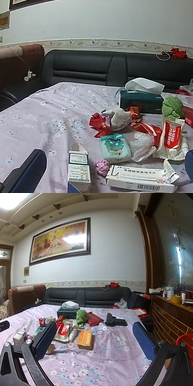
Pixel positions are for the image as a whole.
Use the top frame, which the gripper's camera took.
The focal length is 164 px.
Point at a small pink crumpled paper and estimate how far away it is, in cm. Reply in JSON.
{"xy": [102, 166], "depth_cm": 27.1}
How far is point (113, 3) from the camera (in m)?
1.599
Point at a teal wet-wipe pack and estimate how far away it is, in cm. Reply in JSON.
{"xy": [116, 148], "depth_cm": 32.4}
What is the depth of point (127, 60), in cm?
157.1
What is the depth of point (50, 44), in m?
1.925
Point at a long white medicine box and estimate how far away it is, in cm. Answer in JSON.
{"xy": [141, 179], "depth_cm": 24.6}
